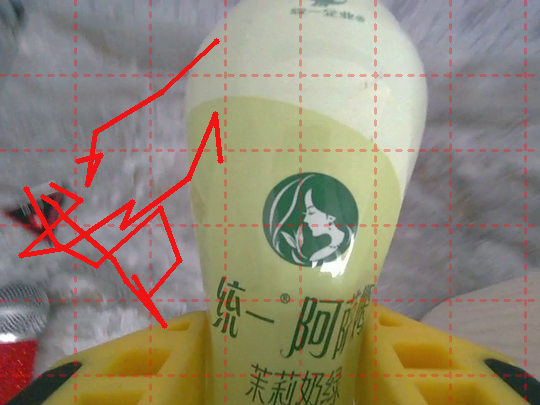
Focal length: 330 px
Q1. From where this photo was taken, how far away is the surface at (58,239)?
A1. Roughly 0.330 m from the viewpoint.

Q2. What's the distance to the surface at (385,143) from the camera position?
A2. Depth: 0.061 m.

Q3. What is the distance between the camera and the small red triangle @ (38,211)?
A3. The small red triangle @ (38,211) sits about 0.331 m away.

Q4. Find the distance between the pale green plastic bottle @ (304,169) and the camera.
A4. Approximately 0.058 m.

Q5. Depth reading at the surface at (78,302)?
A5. 0.311 m.

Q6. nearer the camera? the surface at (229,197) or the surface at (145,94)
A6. The surface at (229,197) is closer to the camera.

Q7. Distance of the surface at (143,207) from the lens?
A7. Approximately 0.352 m.

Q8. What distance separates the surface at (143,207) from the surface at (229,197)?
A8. They're about 0.319 m apart.

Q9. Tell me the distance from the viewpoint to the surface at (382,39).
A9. Approximately 0.062 m.

